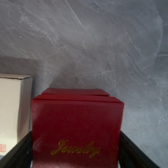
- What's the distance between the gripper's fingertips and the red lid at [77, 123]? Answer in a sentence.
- Right now, the red lid at [77, 123] is 2 cm from the gripper tips.
